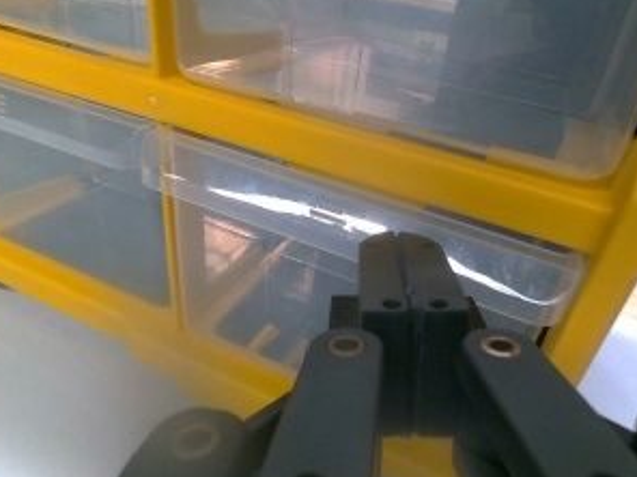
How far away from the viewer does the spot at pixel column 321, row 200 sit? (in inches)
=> 4.2
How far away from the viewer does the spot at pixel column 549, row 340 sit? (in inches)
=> 3.5
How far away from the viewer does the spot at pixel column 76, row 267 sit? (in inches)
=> 8.1
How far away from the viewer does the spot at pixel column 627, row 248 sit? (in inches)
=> 3.4
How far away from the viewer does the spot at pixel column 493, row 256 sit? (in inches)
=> 3.5
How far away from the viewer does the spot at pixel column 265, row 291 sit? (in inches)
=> 6.2
